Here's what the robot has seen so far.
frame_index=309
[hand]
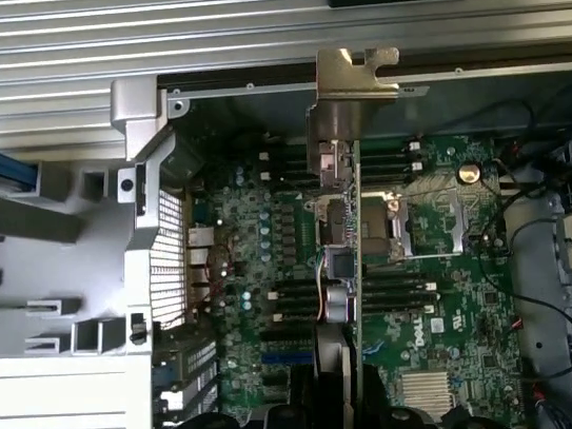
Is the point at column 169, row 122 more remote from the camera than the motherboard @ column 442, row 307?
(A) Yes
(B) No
(B) No
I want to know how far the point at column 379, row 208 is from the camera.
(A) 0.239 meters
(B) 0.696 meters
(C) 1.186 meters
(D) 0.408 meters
(D) 0.408 meters
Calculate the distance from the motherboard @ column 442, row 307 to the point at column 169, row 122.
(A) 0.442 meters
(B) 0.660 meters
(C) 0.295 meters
(C) 0.295 meters
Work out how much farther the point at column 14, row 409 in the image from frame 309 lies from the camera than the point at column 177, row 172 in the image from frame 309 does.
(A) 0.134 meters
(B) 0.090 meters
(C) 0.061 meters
(B) 0.090 meters
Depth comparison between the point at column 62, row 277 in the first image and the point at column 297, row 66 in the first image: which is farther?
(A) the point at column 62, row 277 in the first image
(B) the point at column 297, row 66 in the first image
(A) the point at column 62, row 277 in the first image
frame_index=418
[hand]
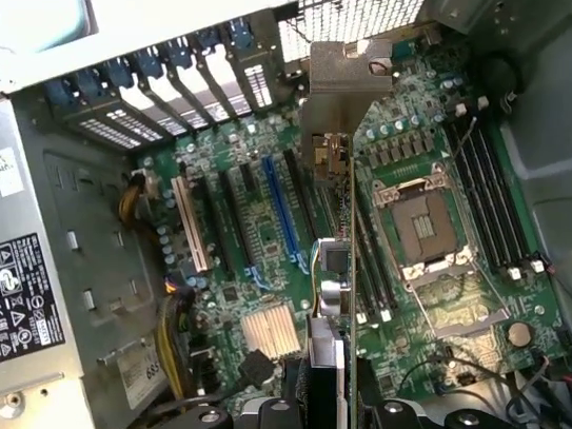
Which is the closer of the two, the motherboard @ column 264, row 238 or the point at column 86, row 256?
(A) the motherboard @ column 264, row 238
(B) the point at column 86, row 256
(B) the point at column 86, row 256
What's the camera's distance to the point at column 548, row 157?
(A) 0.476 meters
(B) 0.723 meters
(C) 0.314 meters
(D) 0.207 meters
(C) 0.314 meters
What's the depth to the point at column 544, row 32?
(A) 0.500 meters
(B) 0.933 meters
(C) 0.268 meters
(C) 0.268 meters
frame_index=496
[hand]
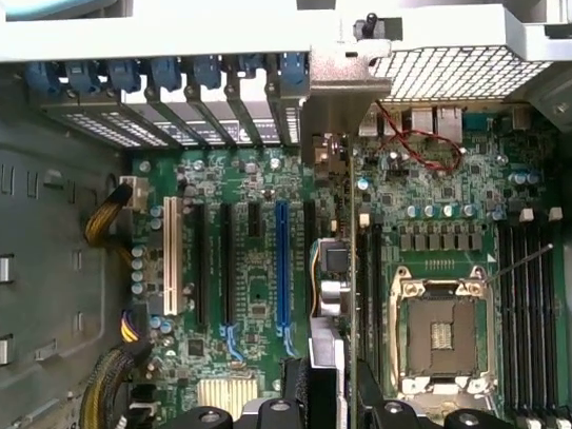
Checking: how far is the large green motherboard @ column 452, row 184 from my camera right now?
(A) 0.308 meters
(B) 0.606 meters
(A) 0.308 meters
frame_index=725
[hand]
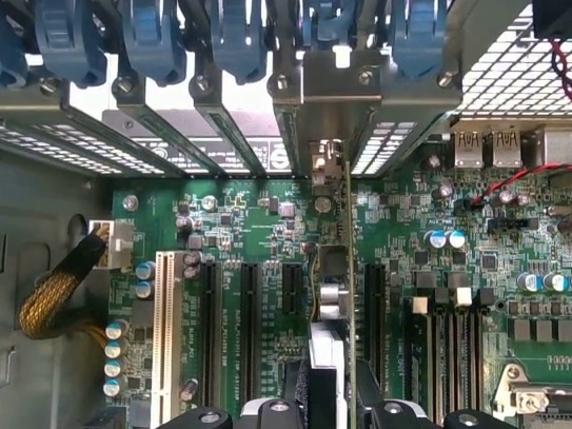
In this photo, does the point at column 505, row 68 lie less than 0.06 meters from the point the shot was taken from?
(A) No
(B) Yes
(A) No
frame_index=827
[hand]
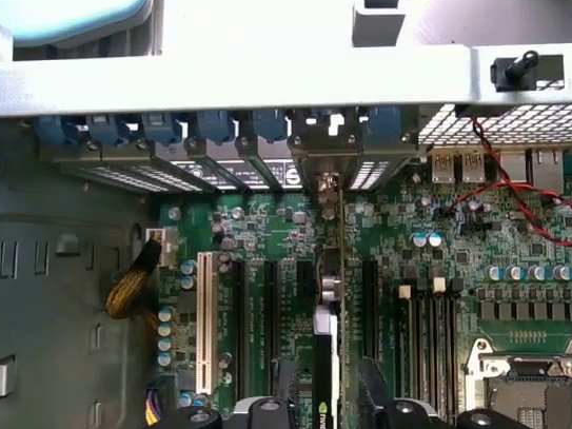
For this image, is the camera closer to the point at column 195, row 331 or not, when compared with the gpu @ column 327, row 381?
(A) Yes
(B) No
(B) No
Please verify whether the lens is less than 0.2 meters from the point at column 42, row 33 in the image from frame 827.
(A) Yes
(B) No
(B) No
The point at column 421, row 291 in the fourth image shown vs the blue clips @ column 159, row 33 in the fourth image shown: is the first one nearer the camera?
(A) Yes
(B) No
(B) No
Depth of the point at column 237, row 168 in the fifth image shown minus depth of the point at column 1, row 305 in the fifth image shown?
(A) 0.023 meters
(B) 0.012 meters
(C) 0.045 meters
(C) 0.045 meters
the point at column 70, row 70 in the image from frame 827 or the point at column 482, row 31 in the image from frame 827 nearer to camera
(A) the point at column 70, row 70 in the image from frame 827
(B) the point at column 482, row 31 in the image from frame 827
(A) the point at column 70, row 70 in the image from frame 827
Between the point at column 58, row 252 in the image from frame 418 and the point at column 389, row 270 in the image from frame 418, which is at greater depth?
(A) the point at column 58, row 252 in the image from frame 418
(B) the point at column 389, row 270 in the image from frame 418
(B) the point at column 389, row 270 in the image from frame 418
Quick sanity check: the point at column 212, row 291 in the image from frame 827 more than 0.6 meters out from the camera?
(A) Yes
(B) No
(B) No
